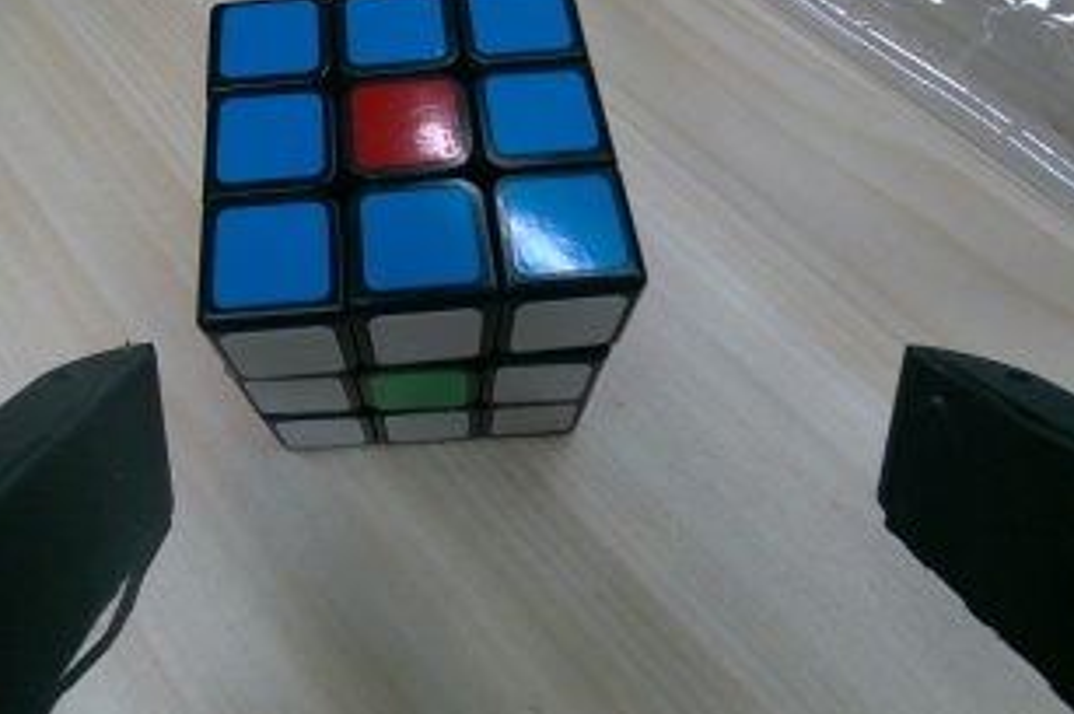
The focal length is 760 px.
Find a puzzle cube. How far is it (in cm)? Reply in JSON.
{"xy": [407, 215], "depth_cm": 9.8}
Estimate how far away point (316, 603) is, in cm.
13.1
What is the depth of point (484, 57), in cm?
10.9
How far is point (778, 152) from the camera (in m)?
0.173
